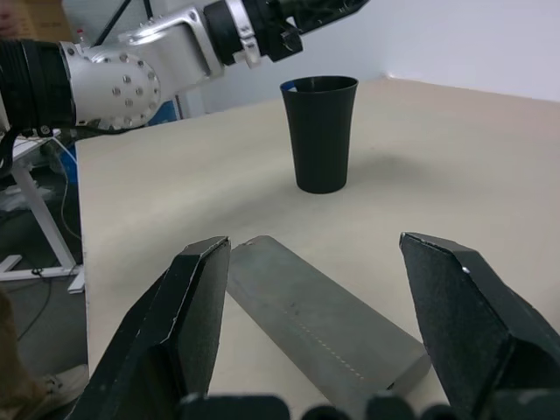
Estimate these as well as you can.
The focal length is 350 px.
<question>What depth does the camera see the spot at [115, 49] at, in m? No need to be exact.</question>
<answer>0.24 m.</answer>
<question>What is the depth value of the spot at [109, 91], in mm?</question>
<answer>240 mm.</answer>
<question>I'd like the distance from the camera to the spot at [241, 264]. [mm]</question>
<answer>245 mm.</answer>
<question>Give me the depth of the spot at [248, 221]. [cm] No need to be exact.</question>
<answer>34 cm.</answer>
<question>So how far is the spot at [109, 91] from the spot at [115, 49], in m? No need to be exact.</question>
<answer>0.03 m.</answer>
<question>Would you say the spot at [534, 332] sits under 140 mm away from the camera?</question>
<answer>Yes.</answer>
